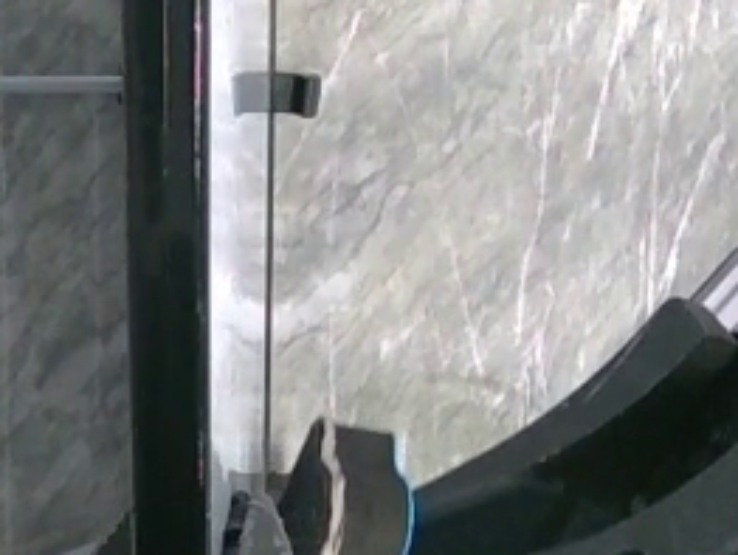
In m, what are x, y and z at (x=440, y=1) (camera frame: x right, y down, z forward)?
(0.028, -0.112, 0.470)

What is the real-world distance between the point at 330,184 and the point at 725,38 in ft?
1.19

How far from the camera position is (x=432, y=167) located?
1.576 ft

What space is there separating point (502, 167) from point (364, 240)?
10.2 cm

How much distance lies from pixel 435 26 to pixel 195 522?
1.312ft

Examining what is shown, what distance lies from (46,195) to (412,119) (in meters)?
0.18

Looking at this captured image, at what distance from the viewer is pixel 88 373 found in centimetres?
34.9

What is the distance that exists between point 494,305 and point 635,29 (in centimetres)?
17.6

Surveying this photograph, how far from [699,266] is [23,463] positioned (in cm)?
50.4

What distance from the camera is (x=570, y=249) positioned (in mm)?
587

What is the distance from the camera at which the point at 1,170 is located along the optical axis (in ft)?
1.03

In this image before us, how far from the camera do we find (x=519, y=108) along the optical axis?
1.733ft

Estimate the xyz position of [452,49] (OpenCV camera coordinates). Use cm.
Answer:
(3.4, -9.5, 48.1)

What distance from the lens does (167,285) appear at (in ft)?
0.27

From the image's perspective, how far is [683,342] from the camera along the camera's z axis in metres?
0.26

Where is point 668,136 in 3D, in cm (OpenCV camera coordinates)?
(16.8, -7.8, 65.5)

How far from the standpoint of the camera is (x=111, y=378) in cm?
35.6

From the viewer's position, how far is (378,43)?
1.450 ft
